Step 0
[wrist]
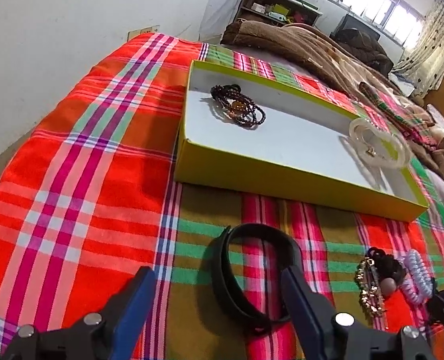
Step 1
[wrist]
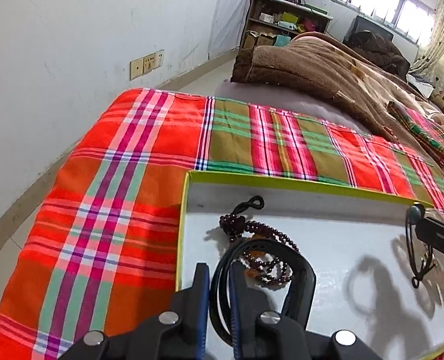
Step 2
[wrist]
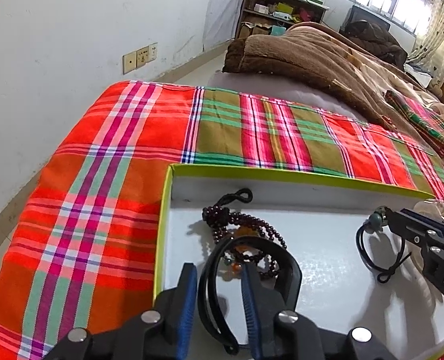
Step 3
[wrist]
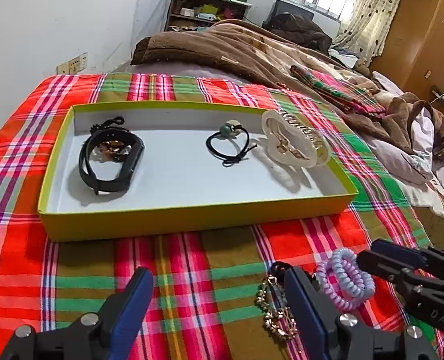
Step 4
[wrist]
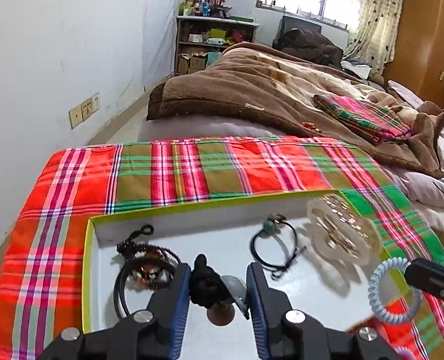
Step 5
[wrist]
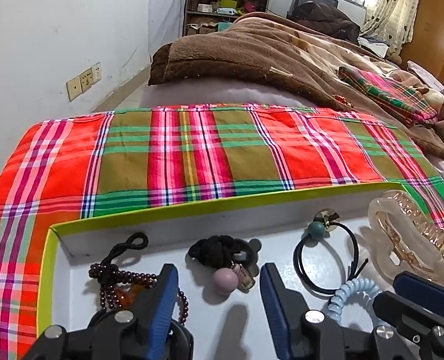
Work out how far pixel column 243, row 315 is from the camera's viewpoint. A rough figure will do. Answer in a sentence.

From the viewpoint of this photo, pixel column 243, row 315 is 12 cm away.

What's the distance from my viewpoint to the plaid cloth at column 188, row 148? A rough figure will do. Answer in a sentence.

The photo places the plaid cloth at column 188, row 148 at a depth of 22 cm.

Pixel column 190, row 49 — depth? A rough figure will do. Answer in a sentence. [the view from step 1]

From where the picture was taken, pixel column 190, row 49 is about 129 cm away.

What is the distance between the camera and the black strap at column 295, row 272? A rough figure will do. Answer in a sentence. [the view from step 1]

From the lens, the black strap at column 295, row 272 is about 12 cm away.

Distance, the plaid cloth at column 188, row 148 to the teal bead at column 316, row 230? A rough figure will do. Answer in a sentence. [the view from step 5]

The actual distance between the plaid cloth at column 188, row 148 and the teal bead at column 316, row 230 is close to 13 cm.

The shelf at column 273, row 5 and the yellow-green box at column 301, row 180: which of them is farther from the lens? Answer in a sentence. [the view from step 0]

For the shelf at column 273, row 5 versus the yellow-green box at column 301, row 180, the deeper object is the shelf.

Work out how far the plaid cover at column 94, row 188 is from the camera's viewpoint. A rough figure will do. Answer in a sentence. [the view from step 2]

Along the camera's viewing axis, the plaid cover at column 94, row 188 is 17 cm out.

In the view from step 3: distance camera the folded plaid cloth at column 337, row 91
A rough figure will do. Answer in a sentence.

The photo places the folded plaid cloth at column 337, row 91 at a depth of 71 cm.

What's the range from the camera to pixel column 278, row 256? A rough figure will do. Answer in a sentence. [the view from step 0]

The estimated depth of pixel column 278, row 256 from the camera is 15 cm.

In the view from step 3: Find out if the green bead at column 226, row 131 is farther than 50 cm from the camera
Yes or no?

No

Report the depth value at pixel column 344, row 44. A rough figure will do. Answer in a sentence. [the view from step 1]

Measured from the camera, pixel column 344, row 44 is 174 cm away.

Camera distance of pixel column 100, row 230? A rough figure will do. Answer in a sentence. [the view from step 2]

Pixel column 100, row 230 sits 14 cm from the camera.

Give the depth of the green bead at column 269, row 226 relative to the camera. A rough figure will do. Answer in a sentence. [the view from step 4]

The estimated depth of the green bead at column 269, row 226 from the camera is 24 cm.

